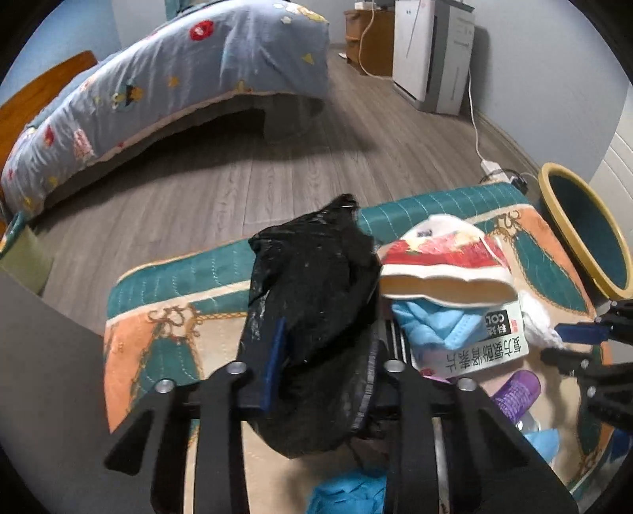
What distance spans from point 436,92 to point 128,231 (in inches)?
50.84

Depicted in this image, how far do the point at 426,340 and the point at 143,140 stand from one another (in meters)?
0.960

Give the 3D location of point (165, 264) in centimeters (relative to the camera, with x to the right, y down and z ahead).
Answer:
(-14.3, 0.3, 19.8)

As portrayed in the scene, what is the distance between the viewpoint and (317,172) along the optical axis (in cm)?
62.7

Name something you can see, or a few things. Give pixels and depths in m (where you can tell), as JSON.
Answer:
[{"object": "white appliance", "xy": [431, 51]}, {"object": "blue quilt", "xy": [158, 87], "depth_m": 0.476}, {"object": "wood floor", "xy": [222, 178], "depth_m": 0.647}, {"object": "crumpled black plastic bag", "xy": [313, 301], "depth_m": 0.101}, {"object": "quilted mat", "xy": [174, 285], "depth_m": 0.179}, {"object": "power cable", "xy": [476, 140]}]

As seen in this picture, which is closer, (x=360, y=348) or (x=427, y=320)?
(x=360, y=348)

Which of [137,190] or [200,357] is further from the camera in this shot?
[137,190]

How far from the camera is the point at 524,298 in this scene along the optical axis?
15.9 cm

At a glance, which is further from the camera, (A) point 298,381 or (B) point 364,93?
(B) point 364,93

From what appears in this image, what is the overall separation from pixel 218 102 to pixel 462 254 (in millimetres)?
747

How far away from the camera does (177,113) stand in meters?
0.553

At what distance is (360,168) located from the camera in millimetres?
633

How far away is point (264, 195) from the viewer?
1.936 ft

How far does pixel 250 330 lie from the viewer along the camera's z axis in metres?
0.101

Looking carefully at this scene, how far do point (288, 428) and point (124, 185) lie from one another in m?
1.051

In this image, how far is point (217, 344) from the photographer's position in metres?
0.161

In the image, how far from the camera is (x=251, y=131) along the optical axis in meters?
0.799

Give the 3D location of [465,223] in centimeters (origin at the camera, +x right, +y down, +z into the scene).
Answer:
(10.7, -2.7, 15.1)
